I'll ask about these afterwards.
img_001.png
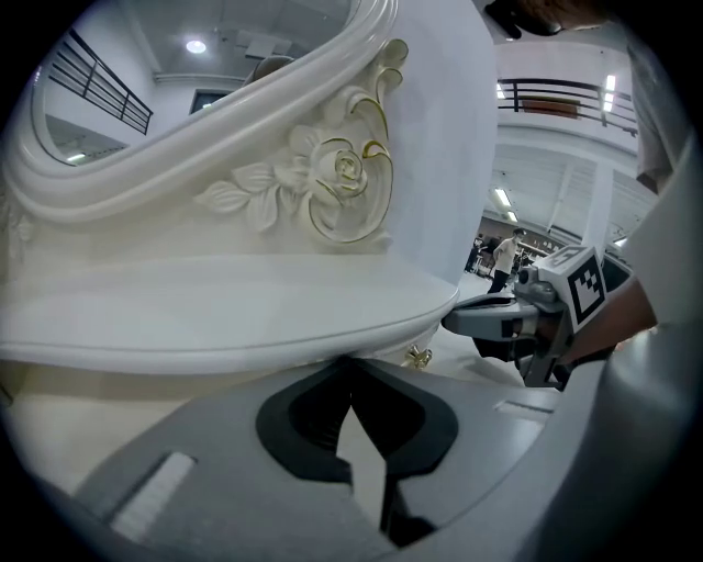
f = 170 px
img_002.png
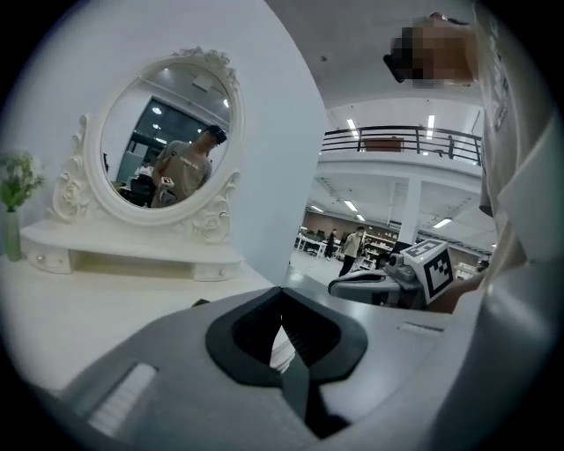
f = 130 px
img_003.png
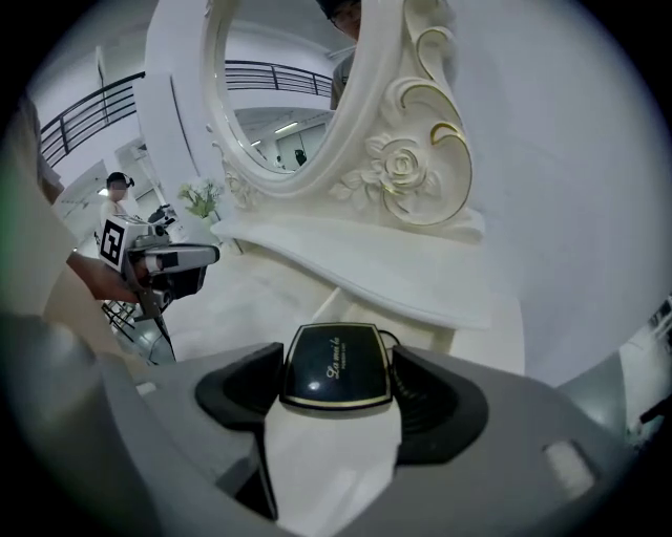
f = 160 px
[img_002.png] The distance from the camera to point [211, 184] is 46 cm.
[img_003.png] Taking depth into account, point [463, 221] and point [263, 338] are 34 cm apart.
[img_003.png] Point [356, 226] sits 28 cm from the camera.
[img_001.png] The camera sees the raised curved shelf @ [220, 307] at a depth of 10 cm.
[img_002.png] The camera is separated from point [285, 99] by 61 cm.
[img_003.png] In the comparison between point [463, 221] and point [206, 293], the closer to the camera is point [463, 221].
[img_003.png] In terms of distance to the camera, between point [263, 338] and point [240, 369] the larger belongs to point [263, 338].
